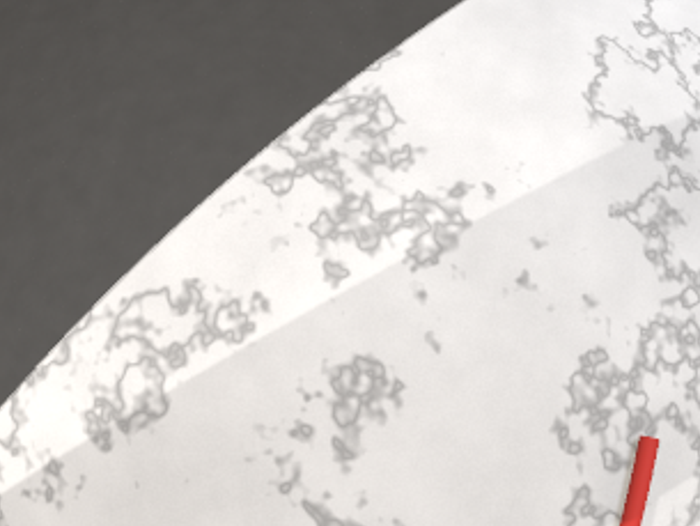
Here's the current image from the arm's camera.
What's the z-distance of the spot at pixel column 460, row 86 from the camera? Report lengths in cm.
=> 19.3cm or so.
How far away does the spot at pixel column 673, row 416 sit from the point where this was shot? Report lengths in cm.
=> Its depth is about 16.0cm.
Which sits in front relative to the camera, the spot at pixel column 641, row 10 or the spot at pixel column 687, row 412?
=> The spot at pixel column 687, row 412 is in front.
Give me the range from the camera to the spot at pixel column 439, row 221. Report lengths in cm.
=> Its depth is about 17.8cm.
